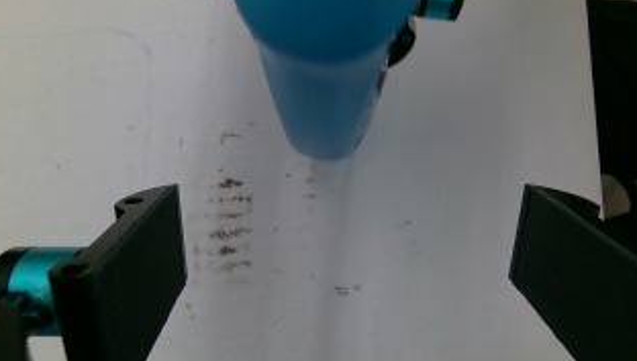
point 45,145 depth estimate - 32.1 centimetres.
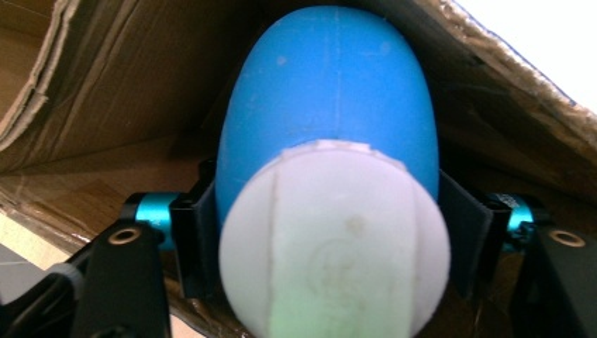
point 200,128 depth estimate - 21.1 centimetres.
